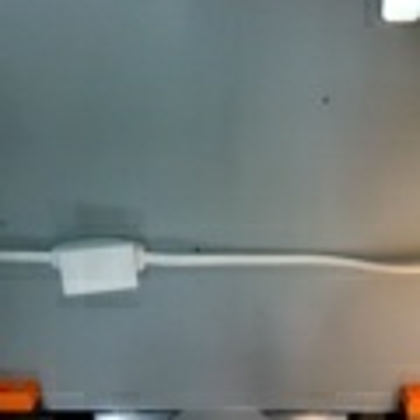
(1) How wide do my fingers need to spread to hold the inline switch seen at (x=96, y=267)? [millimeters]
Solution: 33 millimetres.
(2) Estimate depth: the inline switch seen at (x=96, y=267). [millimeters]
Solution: 323 millimetres.
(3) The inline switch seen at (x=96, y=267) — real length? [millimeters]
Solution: 50 millimetres.
